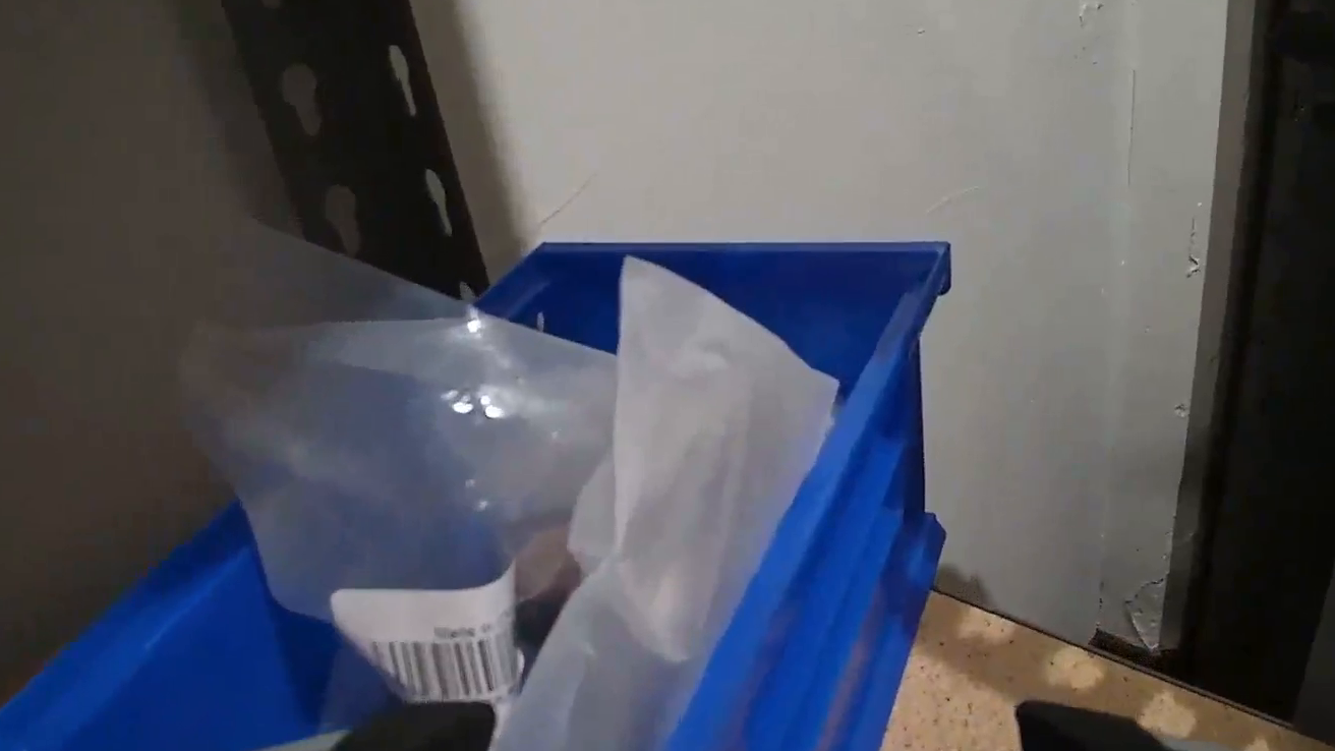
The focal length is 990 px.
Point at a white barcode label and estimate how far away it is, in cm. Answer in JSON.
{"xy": [441, 641], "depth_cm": 13.2}
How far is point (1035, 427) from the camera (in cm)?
82.6
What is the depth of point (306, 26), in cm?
27.3
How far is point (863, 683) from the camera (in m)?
0.192
